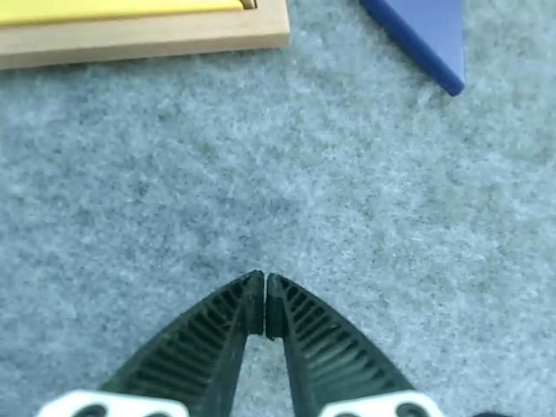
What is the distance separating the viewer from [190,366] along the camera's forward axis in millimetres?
86

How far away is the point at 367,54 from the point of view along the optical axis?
0.481 ft

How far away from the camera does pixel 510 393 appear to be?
141 mm

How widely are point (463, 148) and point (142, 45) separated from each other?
0.120 metres

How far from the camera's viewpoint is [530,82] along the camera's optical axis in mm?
156

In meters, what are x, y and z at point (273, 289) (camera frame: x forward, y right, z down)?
(0.114, -0.005, 0.024)

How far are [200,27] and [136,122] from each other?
38 millimetres

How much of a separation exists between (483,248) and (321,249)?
0.061 metres

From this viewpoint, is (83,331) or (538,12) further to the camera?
(538,12)

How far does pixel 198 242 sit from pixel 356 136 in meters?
0.067

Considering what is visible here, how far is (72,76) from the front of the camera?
0.425 ft

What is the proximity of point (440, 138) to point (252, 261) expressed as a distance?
3.29 inches

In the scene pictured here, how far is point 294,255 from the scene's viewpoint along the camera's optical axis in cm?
13.5

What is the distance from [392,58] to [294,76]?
3.8 centimetres

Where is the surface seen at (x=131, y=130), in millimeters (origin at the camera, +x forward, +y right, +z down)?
(131, -52, -26)

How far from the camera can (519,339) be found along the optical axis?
0.143 metres

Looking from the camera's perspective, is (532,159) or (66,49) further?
(532,159)

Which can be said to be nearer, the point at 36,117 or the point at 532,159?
the point at 36,117

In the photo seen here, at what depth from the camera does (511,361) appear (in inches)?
5.59

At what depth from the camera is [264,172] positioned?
13.6cm

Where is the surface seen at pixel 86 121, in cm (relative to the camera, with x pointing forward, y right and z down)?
(12.9, -6.6, -2.9)
